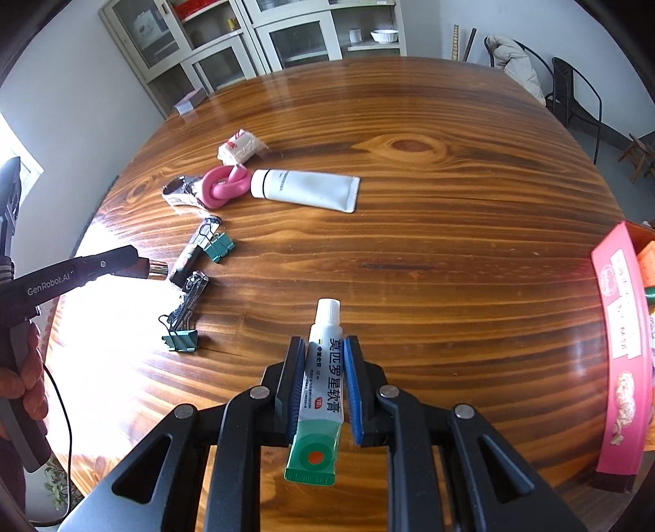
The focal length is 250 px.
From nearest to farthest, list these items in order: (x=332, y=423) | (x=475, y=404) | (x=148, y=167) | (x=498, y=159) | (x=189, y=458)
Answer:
(x=189, y=458)
(x=332, y=423)
(x=475, y=404)
(x=498, y=159)
(x=148, y=167)

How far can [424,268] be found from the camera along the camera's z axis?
17.7 cm

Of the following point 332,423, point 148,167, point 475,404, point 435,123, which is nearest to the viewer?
point 332,423

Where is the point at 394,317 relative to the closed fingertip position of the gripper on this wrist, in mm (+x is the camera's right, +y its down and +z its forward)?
(49, -11, 38)

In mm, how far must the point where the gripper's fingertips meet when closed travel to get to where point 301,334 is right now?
49

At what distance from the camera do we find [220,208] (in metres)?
0.258

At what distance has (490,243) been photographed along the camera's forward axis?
17.3cm

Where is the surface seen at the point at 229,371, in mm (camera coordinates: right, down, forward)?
(-70, 70, 174)

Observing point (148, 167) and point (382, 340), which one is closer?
point (382, 340)

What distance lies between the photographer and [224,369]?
6.93 inches

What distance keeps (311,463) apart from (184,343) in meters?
0.157

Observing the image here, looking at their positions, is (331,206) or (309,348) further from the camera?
(331,206)

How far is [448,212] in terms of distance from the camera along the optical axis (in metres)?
0.194

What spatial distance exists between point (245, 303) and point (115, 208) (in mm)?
422

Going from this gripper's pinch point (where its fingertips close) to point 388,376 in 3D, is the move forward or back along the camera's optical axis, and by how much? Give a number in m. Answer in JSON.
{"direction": "forward", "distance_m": 0.021}

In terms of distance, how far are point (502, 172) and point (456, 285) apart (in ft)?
0.514

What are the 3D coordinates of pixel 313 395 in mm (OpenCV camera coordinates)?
(-3, 47, 95)

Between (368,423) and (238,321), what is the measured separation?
0.151 m

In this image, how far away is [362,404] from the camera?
2.74 inches

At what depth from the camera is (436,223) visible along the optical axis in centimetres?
19.2

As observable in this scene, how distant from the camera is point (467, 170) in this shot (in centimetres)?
21.0

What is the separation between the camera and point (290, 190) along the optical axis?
21.8 centimetres

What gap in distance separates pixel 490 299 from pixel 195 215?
308 mm

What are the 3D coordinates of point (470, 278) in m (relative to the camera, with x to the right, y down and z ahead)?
(0.111, -0.001, 0.165)

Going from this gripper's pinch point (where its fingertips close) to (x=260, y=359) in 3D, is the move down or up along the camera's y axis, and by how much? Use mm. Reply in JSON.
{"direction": "down", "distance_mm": 22}

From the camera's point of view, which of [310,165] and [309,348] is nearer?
[309,348]

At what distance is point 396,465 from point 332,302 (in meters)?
0.091
